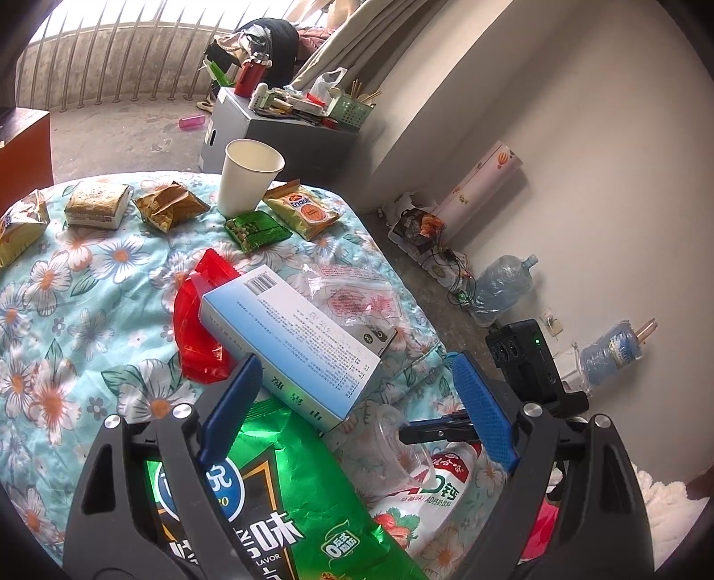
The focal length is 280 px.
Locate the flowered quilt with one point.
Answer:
[80, 286]

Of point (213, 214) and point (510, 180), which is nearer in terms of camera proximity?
point (213, 214)

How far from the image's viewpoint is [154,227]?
23.0 centimetres

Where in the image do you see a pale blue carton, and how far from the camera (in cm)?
(295, 335), 18.7 cm

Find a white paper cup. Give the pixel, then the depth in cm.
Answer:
[248, 176], 26.0 cm

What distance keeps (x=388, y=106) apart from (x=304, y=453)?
137.8cm

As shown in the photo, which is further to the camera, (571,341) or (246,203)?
(571,341)

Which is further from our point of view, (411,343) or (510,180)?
(510,180)

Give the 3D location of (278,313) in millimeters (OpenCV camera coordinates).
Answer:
(-60, 22, 195)

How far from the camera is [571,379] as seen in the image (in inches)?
44.55

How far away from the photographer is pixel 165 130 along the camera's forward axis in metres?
1.070

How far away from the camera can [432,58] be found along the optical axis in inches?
35.47

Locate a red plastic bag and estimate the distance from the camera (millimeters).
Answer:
(197, 321), 190 millimeters

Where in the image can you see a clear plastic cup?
[397,451]

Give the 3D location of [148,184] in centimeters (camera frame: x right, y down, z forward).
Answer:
(-26.8, -12.6, 25.3)

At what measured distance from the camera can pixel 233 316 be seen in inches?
6.75

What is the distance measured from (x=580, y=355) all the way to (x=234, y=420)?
1797 mm

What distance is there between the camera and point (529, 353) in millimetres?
197

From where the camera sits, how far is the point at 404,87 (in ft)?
3.400

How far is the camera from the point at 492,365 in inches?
51.70

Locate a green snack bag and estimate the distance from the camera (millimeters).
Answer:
(295, 491), 124 millimeters

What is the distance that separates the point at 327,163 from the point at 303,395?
120.1 cm

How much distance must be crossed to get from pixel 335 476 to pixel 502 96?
189.9 centimetres
